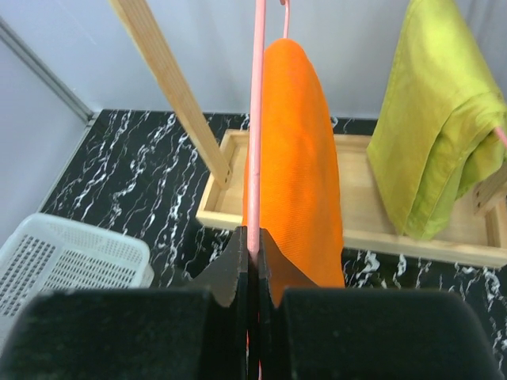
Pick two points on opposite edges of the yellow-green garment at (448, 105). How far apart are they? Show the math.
True size ~ 29.4 cm
Endpoints: (412, 236), (470, 31)
Size in pixels = sqrt((470 - 412)**2 + (236 - 31)**2) = 213 px
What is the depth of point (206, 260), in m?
0.656
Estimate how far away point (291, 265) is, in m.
0.094
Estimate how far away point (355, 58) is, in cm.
62.3
